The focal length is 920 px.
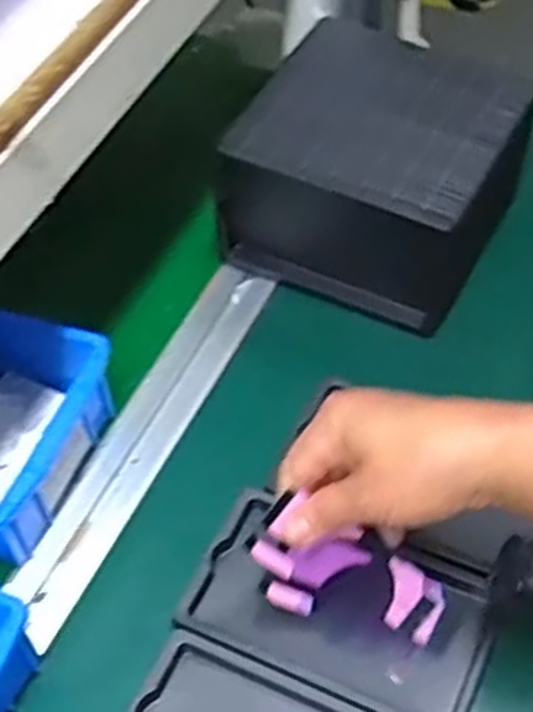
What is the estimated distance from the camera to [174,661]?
463 mm

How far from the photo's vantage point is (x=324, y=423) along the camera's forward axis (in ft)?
1.43

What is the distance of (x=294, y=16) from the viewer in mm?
680

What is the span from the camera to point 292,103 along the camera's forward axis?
613mm

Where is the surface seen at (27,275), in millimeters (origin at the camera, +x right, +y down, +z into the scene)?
(-187, -60, 739)

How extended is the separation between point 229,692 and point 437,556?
133 millimetres

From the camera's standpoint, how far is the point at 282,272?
0.64 meters

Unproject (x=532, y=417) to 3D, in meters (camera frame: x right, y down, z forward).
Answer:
(0.113, 0.027, 0.391)

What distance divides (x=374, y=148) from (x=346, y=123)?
31 mm

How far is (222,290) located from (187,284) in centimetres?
2.4

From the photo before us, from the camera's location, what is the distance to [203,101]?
2.708 ft

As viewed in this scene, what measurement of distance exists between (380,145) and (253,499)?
0.23 m

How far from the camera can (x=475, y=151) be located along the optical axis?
1.870 feet

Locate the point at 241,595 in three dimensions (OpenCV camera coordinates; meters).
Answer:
(-0.013, 0.129, 0.482)

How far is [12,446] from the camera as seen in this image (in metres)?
0.54

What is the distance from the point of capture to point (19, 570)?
0.51 meters

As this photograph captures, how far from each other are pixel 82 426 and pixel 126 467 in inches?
1.46

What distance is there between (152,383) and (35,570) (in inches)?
5.72
